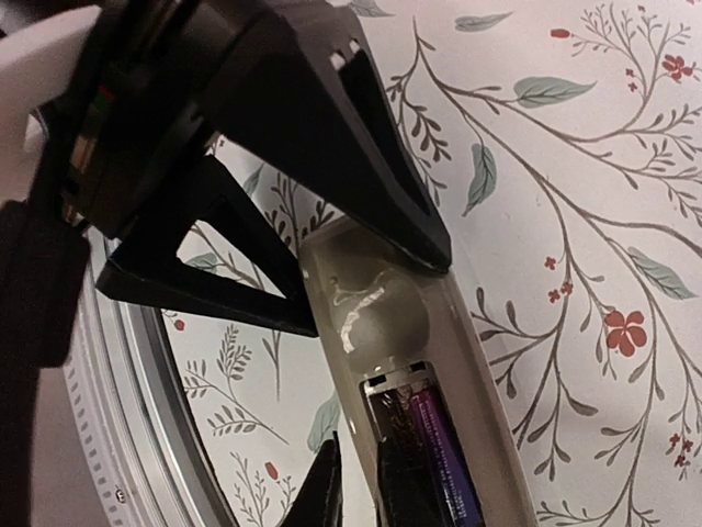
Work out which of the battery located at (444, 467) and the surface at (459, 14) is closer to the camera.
battery located at (444, 467)
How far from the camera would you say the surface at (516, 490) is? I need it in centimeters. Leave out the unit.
8.4
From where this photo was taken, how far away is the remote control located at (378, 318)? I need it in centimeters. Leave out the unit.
10.9
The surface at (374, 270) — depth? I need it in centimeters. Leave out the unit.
11.3
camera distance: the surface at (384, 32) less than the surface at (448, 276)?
no
